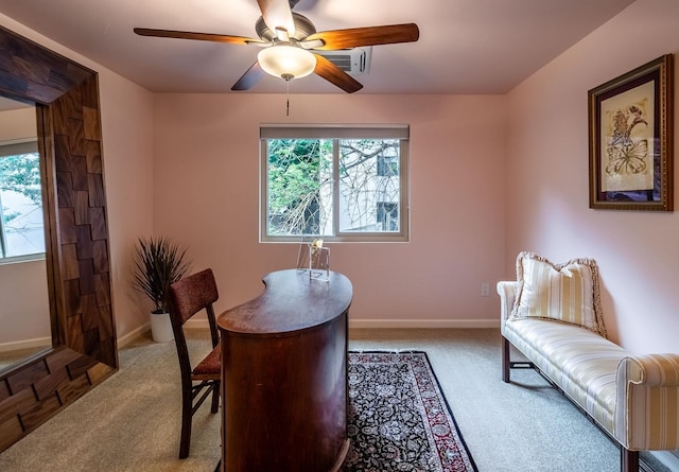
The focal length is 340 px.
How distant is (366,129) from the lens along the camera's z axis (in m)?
3.43

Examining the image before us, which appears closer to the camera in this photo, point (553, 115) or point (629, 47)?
point (629, 47)

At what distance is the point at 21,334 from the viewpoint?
208 cm

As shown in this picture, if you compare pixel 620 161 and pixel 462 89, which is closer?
pixel 620 161

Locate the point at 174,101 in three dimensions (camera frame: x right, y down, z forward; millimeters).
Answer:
(-1627, -1329, 3389)

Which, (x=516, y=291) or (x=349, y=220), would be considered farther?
(x=349, y=220)

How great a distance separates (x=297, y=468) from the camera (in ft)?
4.13

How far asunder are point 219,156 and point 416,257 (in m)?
2.21

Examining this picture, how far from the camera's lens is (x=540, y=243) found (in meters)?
2.86

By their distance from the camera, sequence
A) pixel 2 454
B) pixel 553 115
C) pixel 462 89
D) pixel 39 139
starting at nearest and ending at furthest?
1. pixel 2 454
2. pixel 39 139
3. pixel 553 115
4. pixel 462 89

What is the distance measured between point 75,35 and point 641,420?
363 centimetres

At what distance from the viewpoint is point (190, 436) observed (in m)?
1.74

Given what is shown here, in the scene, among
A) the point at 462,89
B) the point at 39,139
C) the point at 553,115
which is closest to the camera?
the point at 39,139

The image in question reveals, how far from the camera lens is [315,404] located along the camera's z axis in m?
1.31

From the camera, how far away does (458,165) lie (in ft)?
11.2

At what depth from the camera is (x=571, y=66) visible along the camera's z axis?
7.92 feet

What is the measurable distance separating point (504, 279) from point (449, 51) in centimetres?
222

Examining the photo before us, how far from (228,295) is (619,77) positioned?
3454 millimetres

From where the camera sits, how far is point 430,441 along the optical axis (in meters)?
1.80

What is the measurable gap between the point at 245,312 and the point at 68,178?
1.89m

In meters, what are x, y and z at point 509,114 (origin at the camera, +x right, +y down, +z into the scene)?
(1.66, -1.19, 3.35)

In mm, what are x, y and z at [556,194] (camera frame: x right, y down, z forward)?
(1670, -318, 2645)

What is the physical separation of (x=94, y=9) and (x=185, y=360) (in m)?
2.02
